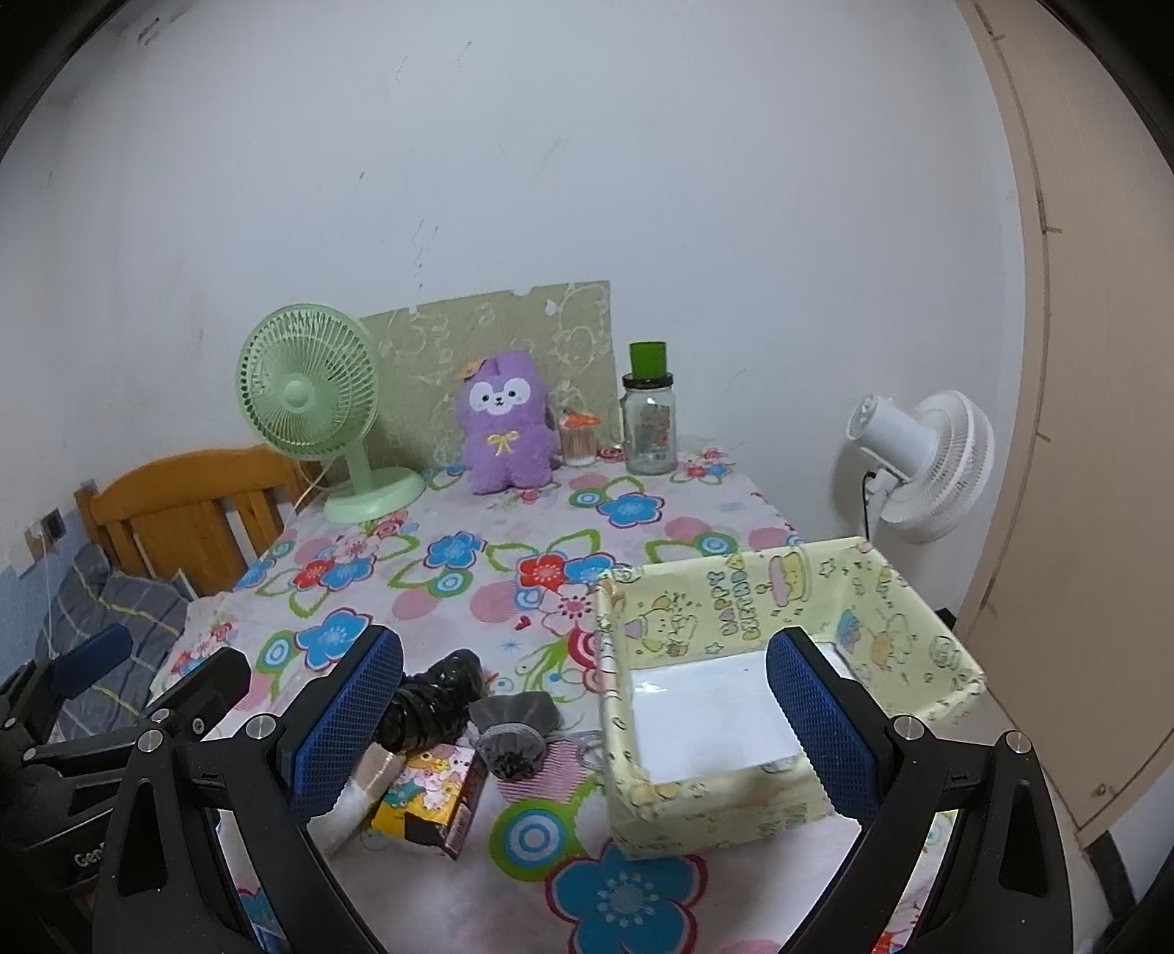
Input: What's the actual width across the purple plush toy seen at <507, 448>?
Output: 0.124 m
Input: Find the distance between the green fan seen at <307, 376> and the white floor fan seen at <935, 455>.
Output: 0.948 m
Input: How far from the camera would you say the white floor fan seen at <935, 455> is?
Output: 0.591 m
